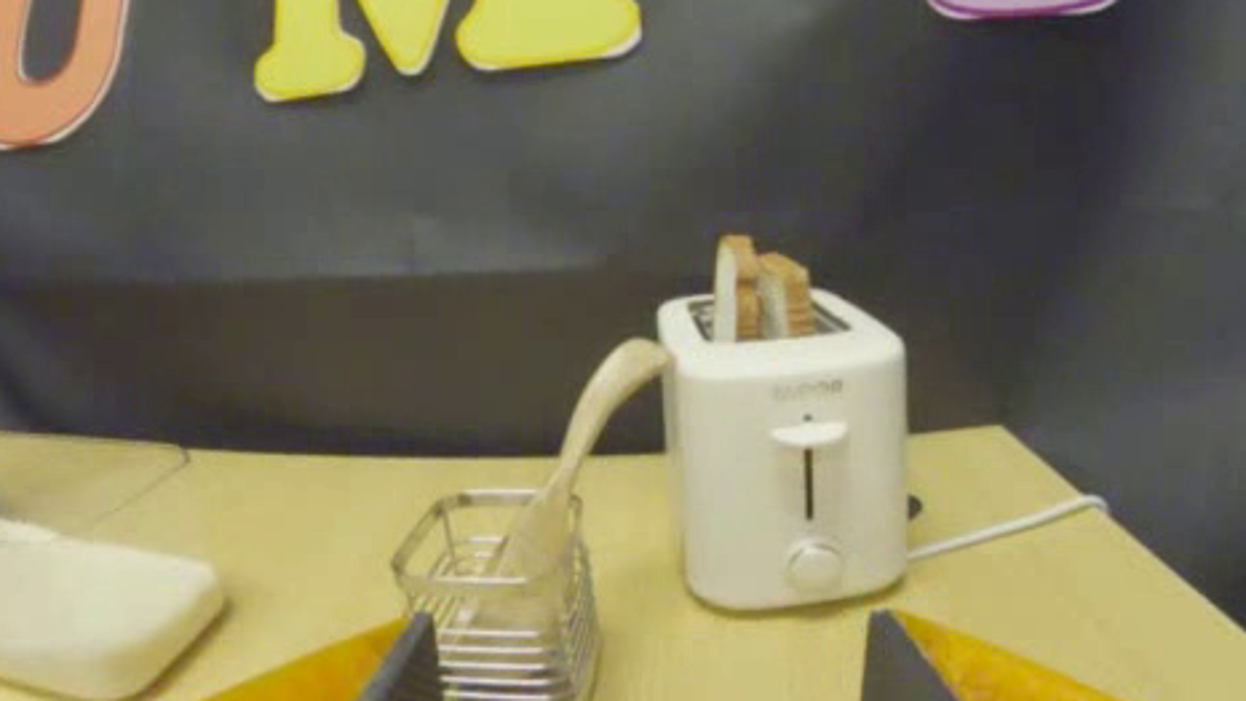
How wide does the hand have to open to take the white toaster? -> 12.0 cm
